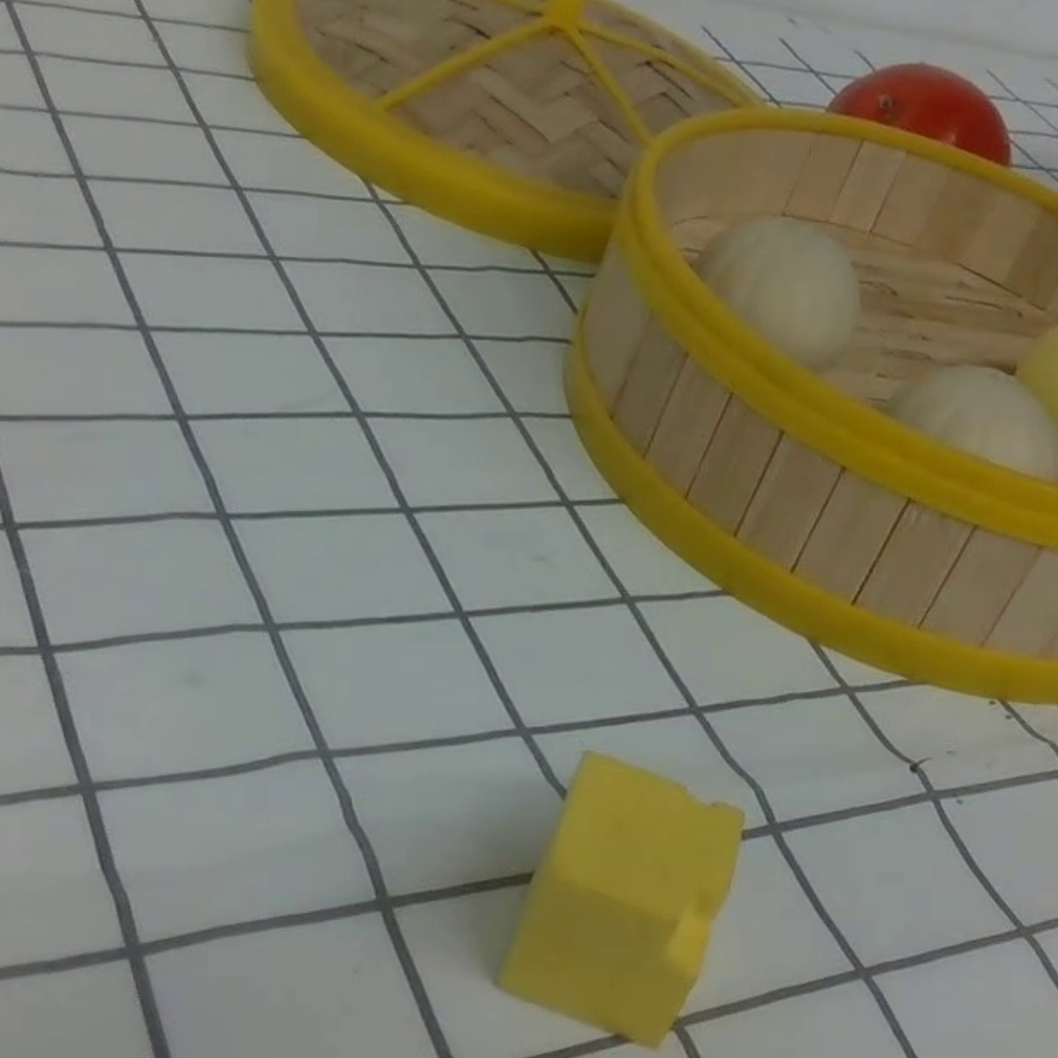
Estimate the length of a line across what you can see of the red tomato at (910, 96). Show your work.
Real size ≈ 5.8 cm
Endpoints: (856, 80), (1005, 126)
Size in the image = sqrt((1005 - 856)^2 + (126 - 80)^2) = 156 px
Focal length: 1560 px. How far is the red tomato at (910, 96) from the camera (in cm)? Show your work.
Depth = focal length * real size / size in the image = 1560 * 5.8 / 156 = 58.0 cm
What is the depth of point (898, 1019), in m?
0.327
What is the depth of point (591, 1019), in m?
0.299
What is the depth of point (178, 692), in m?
0.328
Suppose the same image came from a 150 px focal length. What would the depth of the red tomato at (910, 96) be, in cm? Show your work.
Depth = focal length * real size / size in the image = 150 * 5.8 / 156 = 5.6 cm
